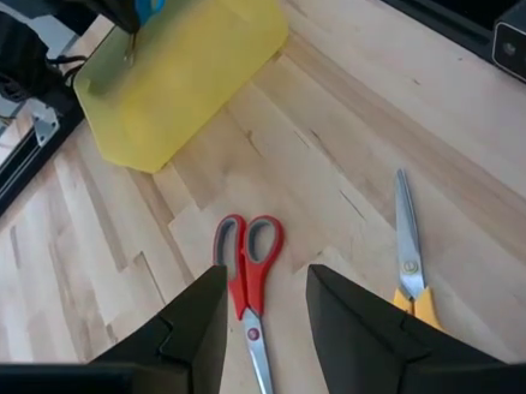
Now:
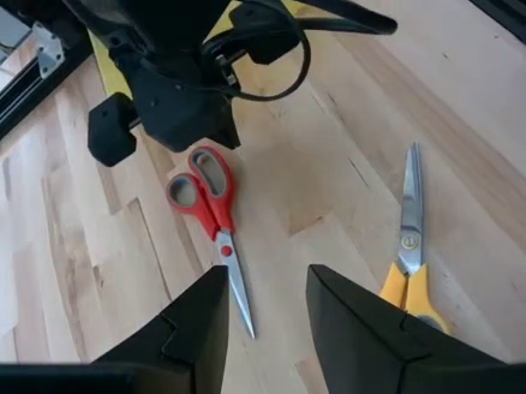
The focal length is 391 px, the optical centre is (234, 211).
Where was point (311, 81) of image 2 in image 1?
[293, 119]
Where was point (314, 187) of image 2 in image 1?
[310, 223]
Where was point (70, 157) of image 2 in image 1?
[74, 220]
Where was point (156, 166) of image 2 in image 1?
[157, 218]
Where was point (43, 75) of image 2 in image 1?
[41, 143]
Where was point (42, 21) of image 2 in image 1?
[36, 94]
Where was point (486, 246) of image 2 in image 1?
[485, 261]
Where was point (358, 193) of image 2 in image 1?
[353, 223]
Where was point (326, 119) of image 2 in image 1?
[312, 155]
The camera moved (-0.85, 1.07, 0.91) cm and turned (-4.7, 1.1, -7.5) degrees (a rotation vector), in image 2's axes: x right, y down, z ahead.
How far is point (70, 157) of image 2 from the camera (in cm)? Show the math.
In image 1: (74, 220)
Lens distortion: small
With the camera's turn undone = (74, 220) rotated by (4.7, -1.1, 7.5) degrees = (67, 166)
Disparity in y = 166 - 157 = 9 px, too small to triangulate
Estimated depth: about 52.9 cm
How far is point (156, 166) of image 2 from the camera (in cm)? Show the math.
In image 1: (157, 218)
Lens distortion: small
With the camera's turn undone = (157, 218) rotated by (4.7, -1.1, 7.5) degrees = (151, 175)
Disparity in y = 175 - 166 = 9 px, too small to triangulate
Estimated depth: about 44.3 cm
